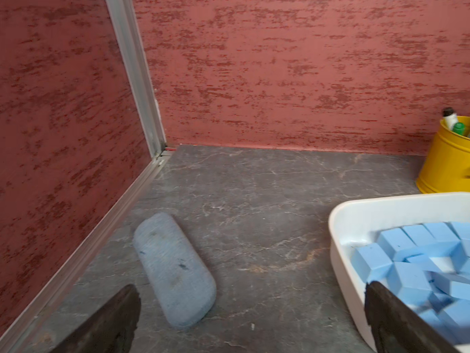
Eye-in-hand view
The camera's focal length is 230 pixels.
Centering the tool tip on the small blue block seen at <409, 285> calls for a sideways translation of seventeen centimetres to the right.
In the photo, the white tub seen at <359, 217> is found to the right of the gripper.
